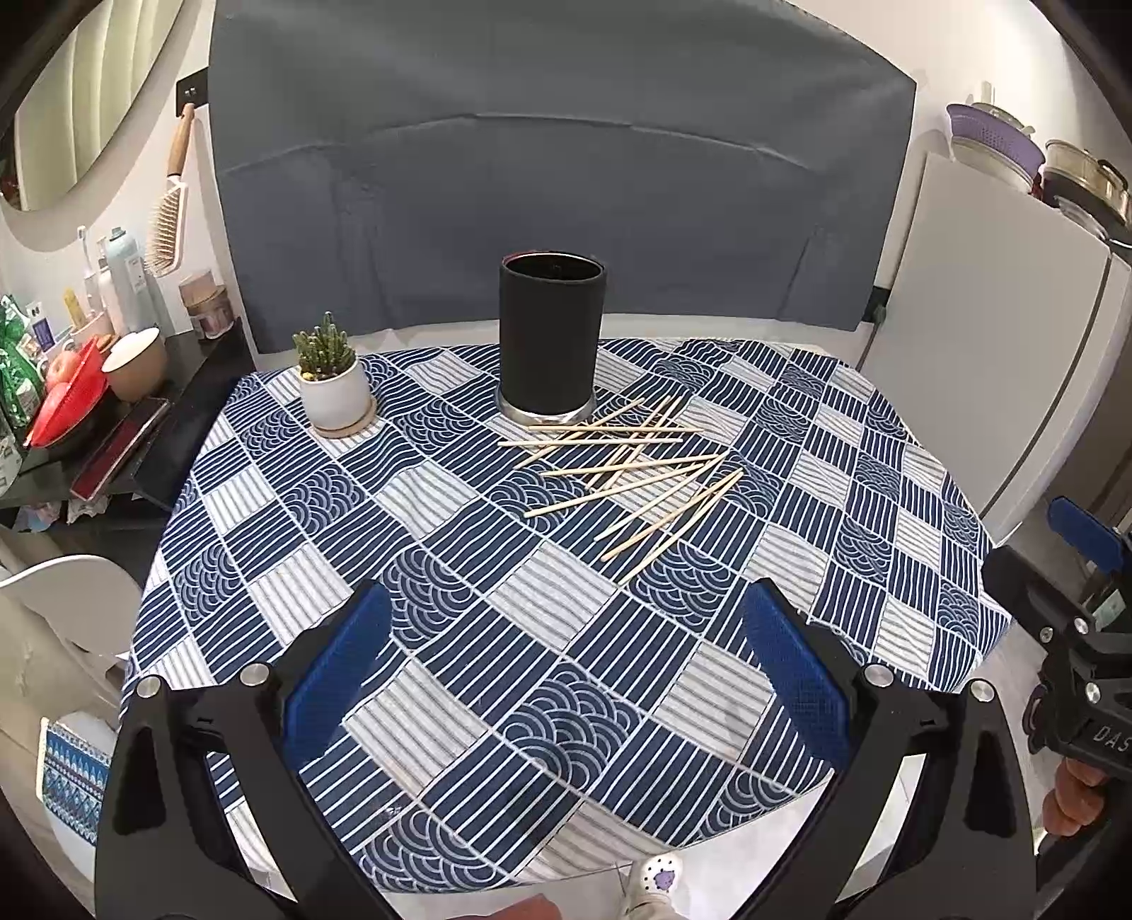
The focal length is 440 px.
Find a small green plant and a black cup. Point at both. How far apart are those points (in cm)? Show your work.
Small green plant: pixel (324, 352), depth ≈ 38.2 cm
Black cup: pixel (552, 295), depth ≈ 37.3 cm
Offset in the image plane ≈ 23.4 cm
Depth offset = 38.2 - 37.3 = 0.9 cm
Straight-line distance = sqrt(offset in the image plane^2 + depth offset^2) = sqrt(23.4^2 + 0.9^2) = 23.4 cm
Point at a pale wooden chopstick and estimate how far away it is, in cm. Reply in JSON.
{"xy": [658, 550], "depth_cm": 35.1}
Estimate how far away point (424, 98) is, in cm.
37.9
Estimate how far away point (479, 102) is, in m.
0.399
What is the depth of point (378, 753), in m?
0.215
